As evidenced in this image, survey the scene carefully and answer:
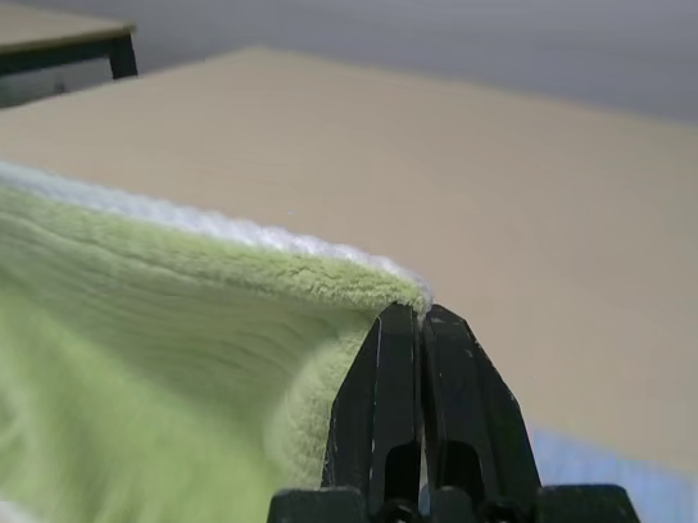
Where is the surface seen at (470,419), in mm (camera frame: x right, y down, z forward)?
(20, 26, 81)

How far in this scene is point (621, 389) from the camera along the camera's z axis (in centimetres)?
33.3

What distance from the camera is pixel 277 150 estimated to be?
66.2cm

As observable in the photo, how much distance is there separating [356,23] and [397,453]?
1.209 m

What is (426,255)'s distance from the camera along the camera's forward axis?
46.3 centimetres

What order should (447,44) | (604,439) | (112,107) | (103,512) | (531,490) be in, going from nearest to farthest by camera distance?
1. (531,490)
2. (103,512)
3. (604,439)
4. (112,107)
5. (447,44)

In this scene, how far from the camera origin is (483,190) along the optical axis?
0.595 meters

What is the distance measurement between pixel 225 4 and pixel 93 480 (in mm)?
1355

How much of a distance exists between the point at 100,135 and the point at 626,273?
2.119ft

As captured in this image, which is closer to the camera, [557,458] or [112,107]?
[557,458]

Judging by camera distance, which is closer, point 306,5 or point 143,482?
point 143,482

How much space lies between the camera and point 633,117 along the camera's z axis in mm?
915

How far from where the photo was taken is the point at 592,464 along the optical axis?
0.240 m

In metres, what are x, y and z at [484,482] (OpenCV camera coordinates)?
(0.019, 0.031, 0.070)

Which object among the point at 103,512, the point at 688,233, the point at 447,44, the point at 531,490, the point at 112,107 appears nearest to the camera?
the point at 531,490

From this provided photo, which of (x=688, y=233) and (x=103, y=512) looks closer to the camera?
(x=103, y=512)

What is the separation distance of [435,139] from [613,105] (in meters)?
0.448

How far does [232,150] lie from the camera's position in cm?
65.2

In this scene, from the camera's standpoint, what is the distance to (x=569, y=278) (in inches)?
17.47

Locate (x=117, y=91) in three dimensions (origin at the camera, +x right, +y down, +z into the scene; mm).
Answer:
(-383, -282, 849)

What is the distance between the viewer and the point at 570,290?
0.430 m

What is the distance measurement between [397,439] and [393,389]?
12 mm

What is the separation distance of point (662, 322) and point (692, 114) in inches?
26.88
